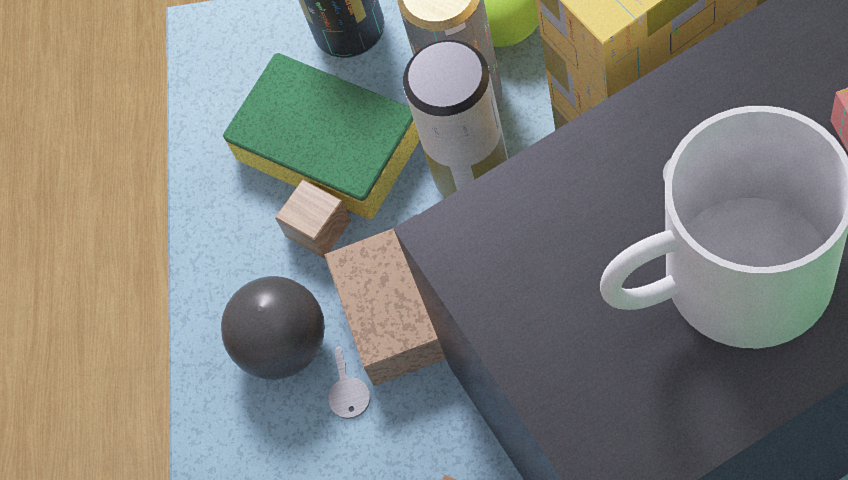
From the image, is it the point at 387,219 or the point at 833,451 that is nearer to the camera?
the point at 833,451

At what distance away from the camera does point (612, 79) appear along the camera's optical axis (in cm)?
84.2

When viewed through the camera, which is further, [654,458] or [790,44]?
[790,44]

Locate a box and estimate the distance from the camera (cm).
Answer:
[383,308], 96.6 cm

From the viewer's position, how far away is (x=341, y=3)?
40.34 inches

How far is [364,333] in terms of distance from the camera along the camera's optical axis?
37.81 inches

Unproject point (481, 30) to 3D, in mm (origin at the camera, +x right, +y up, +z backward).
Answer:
(37, 133, -962)

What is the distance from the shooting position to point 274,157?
1.025 m

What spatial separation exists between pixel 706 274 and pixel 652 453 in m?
0.100

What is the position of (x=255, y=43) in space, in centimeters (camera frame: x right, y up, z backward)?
(-12.3, 14.4, -110.8)

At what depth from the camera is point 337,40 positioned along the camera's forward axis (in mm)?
1065

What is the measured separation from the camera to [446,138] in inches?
36.87

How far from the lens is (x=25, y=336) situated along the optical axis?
6.865ft

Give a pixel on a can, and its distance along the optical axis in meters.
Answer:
(454, 113), 0.909 meters

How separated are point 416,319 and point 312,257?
0.351 feet

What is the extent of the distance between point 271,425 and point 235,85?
261 millimetres

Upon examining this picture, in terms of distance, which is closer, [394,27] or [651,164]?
[651,164]

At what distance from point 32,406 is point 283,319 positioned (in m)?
1.201

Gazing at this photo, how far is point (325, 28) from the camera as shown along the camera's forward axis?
1.052m
